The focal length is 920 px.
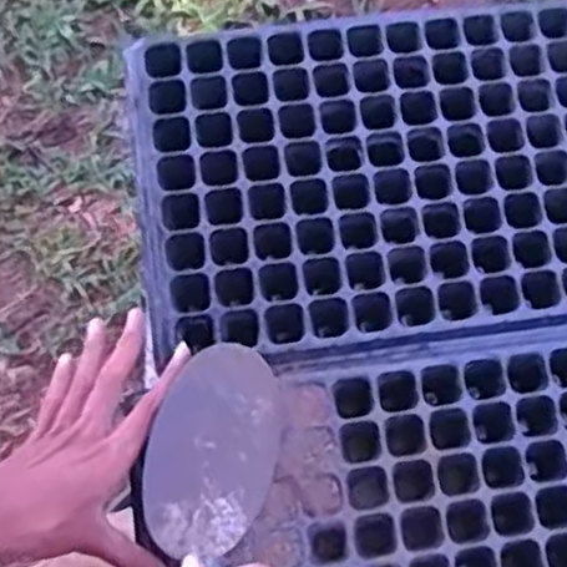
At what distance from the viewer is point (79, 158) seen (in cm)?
159.7

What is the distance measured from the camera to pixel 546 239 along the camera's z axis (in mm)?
686

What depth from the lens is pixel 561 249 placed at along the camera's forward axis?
0.684 metres

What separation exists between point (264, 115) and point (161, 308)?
6.72 inches

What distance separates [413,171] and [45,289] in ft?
3.192

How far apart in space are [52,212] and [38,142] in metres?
0.132

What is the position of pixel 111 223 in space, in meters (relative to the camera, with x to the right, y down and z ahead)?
(-0.281, -0.098, 1.549)

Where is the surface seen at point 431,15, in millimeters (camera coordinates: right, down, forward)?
(120, -216, 744)

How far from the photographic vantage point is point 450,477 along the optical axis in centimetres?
64.0

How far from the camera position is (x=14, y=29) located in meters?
1.688

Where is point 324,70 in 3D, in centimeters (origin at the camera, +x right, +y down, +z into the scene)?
(3.3, -16.7, 72.8)

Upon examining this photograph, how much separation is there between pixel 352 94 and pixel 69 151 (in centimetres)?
98.0

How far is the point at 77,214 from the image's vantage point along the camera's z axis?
1568 mm

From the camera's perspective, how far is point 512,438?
0.643 meters

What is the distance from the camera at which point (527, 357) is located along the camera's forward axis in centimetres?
66.1

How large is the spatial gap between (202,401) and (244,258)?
0.399 ft

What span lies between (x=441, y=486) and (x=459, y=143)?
261mm

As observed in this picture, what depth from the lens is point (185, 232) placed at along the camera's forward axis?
2.242ft
